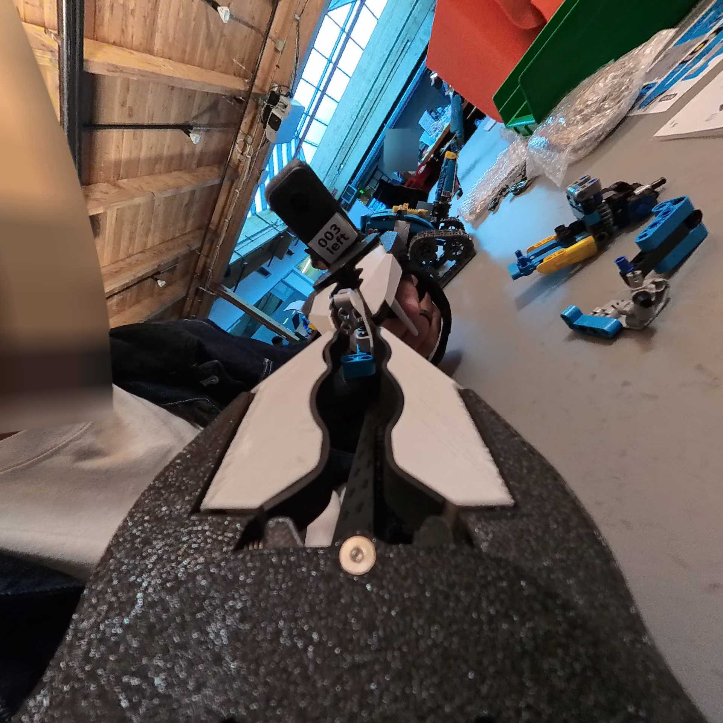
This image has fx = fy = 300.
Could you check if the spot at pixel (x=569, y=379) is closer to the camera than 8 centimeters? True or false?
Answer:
False.
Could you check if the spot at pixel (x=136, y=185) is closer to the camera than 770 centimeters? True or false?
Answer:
True.
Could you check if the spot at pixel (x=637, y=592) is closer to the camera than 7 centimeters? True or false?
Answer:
False.
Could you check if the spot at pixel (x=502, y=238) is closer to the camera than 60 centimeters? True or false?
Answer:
True.
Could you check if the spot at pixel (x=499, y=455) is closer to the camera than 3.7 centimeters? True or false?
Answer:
False.
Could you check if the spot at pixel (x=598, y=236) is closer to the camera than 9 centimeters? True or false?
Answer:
False.
